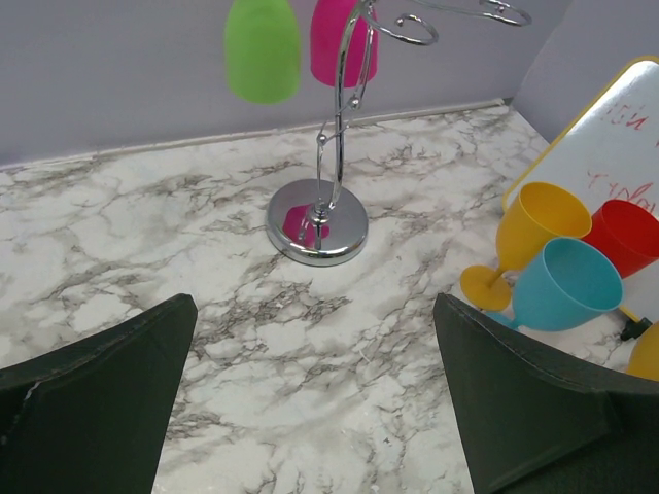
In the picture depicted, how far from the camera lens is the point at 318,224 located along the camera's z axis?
1.817ft

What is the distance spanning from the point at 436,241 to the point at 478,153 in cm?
25.5

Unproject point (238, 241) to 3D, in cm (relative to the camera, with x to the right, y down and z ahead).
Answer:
(-12.6, -1.4, 54.0)

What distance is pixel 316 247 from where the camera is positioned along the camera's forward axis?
53.4cm

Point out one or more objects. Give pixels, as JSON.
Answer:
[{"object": "wine glass rack", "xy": [317, 228]}]

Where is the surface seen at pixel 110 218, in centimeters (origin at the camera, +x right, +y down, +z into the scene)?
(-29.0, -4.4, 52.3)

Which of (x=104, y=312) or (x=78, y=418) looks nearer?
(x=78, y=418)

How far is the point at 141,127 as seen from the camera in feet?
1.949

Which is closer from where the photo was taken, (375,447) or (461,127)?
(375,447)

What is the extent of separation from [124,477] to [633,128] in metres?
0.695

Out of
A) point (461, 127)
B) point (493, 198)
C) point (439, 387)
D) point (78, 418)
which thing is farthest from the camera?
point (461, 127)

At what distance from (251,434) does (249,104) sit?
482mm

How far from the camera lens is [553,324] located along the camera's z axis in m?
0.401

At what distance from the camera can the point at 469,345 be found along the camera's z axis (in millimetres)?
113

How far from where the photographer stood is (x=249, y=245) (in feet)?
1.770

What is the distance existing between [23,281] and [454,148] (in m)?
0.689

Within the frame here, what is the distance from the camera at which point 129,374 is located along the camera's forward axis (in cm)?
10.1

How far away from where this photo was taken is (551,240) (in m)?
0.410
